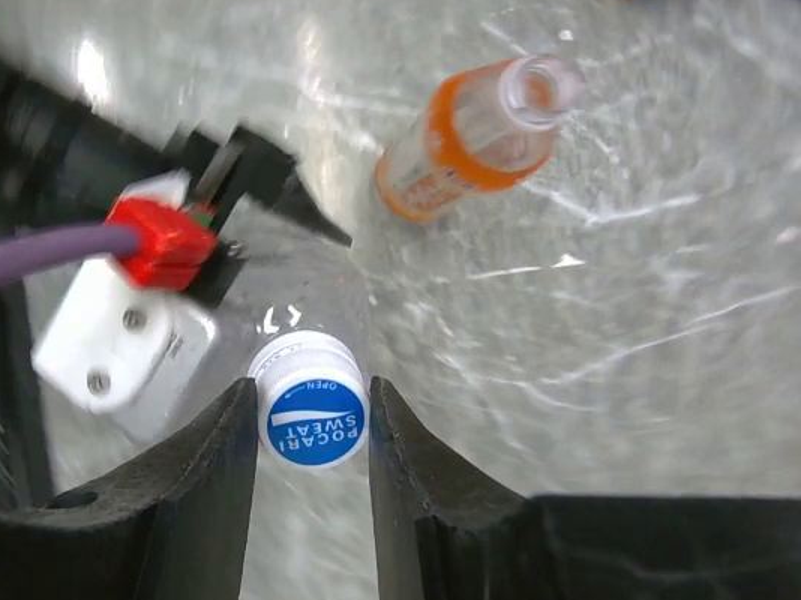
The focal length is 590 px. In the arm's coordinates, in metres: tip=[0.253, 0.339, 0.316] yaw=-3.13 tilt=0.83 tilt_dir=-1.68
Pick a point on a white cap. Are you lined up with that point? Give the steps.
White cap: pixel (312, 390)
Spot straight below the gripper: (311, 392)
Error right in the image ≈ -0.001 m
Error up in the image ≈ 0.003 m
Image right, in the arm's axes = (cos(yaw), sin(yaw)) = (cos(-3.13), sin(-3.13)) = (-1.000, -0.012)
Image up, in the arm's axes = (-sin(yaw), cos(yaw)) = (0.012, -1.000)
Move = error right × image right + error up × image up = -0.001 × (-1.000, -0.012) + 0.003 × (0.012, -1.000) = (0.001, -0.003) m
Target = tip + move = (0.253, 0.339) + (0.001, -0.003) = (0.254, 0.336) m
Distance to move = √(0.001² + (-0.003)²) = 0.003 m
Lined up (within 0.02 m)? 0.003 < 0.02, so yes
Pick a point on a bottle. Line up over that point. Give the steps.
Bottle: pixel (486, 131)
Spot straight below the gripper: (311, 392)
Error right in the image ≈ 0.088 m
Error up in the image ≈ 0.096 m
Image right, in the arm's axes = (cos(yaw), sin(yaw)) = (cos(-3.13), sin(-3.13)) = (-1.000, -0.012)
Image up, in the arm's axes = (-sin(yaw), cos(yaw)) = (0.012, -1.000)
Move = error right × image right + error up × image up = 0.088 × (-1.000, -0.012) + 0.096 × (0.012, -1.000) = (-0.087, -0.097) m
Target = tip + move = (0.253, 0.339) + (-0.087, -0.097) = (0.166, 0.242) m
Distance to move = √((-0.087)² + (-0.097)²) = 0.130 m
Lined up before the move (within 0.02 m)? 0.130 ≥ 0.02, so no
